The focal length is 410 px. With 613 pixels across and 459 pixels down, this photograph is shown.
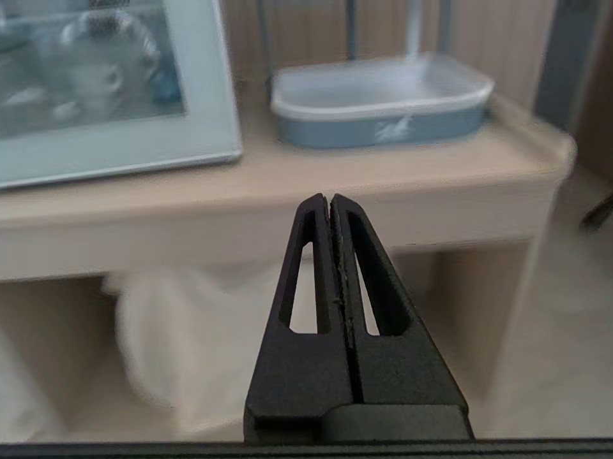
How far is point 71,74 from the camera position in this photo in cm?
51.1

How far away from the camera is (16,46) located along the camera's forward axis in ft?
1.600

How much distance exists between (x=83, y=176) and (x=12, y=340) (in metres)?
0.330

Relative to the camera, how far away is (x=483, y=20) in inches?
41.79

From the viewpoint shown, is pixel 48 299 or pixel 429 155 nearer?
pixel 429 155

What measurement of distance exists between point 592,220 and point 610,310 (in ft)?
1.873

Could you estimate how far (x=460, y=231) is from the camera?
56.7 centimetres

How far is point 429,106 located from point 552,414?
44.57 inches

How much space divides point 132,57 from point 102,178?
17.6 cm

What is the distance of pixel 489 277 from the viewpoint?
2.429 ft

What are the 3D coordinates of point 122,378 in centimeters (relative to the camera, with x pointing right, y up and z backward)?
(-40.2, -32.6, -88.6)

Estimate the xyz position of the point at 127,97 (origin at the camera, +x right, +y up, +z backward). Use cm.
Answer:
(-23.3, 17.2, -53.1)

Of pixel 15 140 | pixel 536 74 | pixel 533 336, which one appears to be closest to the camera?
pixel 15 140

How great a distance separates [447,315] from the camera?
0.947 metres

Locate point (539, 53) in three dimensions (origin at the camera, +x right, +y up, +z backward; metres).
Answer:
(0.631, 0.478, -1.129)

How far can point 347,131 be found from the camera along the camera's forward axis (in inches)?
23.56

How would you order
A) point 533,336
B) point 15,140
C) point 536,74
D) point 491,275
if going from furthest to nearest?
point 533,336 > point 536,74 > point 491,275 > point 15,140

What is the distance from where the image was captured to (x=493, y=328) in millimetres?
747

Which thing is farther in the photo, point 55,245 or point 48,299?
point 48,299

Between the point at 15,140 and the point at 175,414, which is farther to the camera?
the point at 175,414

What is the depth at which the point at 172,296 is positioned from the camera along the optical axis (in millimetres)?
726

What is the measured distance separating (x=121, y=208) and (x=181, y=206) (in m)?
0.076

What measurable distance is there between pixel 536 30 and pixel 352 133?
81.8 centimetres
